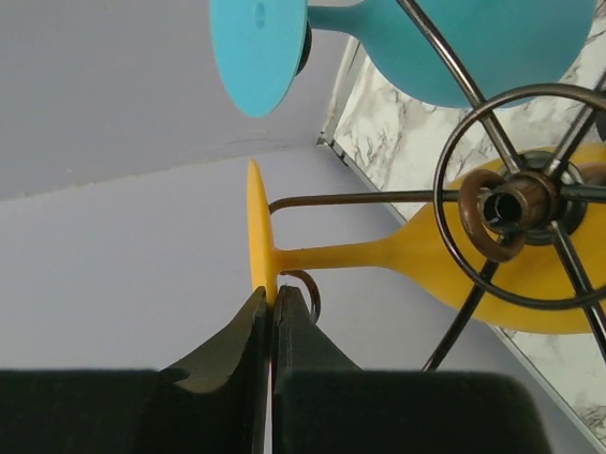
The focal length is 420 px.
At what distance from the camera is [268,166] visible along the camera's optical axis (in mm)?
643

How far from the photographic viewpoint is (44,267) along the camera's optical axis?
42.3cm

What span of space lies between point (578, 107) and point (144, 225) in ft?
1.516

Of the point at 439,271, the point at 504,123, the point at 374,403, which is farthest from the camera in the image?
the point at 504,123

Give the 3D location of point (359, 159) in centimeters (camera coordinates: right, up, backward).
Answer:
(8.2, 9.8, -61.7)

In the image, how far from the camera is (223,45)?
18.2cm

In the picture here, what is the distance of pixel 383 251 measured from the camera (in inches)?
5.85

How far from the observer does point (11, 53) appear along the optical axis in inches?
15.05

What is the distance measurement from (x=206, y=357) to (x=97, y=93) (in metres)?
0.454

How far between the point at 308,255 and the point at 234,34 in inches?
3.86

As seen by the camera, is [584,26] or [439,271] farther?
[584,26]

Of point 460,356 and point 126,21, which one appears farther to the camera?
point 460,356

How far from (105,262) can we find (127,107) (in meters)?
0.179

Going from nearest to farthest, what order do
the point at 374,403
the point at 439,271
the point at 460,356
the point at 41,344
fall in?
1. the point at 374,403
2. the point at 439,271
3. the point at 41,344
4. the point at 460,356

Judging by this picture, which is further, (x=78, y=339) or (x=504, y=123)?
(x=504, y=123)

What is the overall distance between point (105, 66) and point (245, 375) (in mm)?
456

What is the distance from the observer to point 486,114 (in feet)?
0.372

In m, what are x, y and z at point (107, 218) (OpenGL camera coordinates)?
(-0.229, 0.009, -0.490)

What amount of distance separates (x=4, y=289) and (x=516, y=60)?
1.497 feet

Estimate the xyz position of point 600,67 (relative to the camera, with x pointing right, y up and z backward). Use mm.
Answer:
(248, 133, -357)

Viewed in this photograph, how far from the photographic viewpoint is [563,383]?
0.436 meters

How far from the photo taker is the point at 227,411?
4.6cm

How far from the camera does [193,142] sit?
573 millimetres
